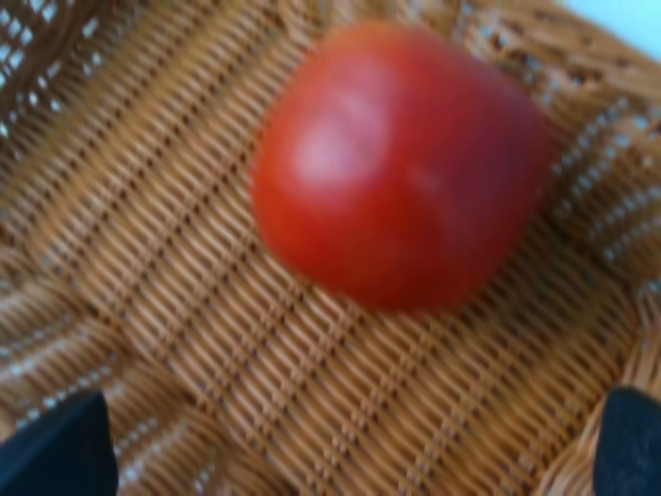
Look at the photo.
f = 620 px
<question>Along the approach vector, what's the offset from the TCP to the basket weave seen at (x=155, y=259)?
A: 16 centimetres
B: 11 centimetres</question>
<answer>B: 11 centimetres</answer>
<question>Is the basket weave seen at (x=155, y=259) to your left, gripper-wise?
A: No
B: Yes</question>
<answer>B: Yes</answer>
